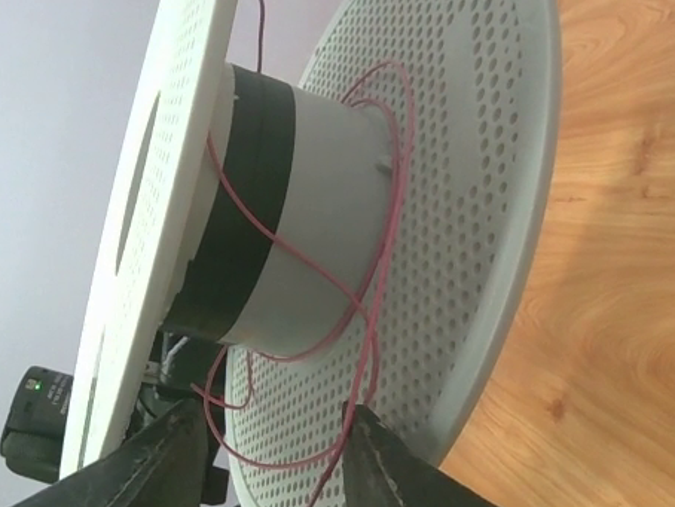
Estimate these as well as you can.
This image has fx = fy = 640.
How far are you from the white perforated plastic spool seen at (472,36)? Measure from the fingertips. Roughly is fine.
10 cm.

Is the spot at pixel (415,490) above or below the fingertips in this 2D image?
Below.

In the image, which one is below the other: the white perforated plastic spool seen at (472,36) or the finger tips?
The finger tips.

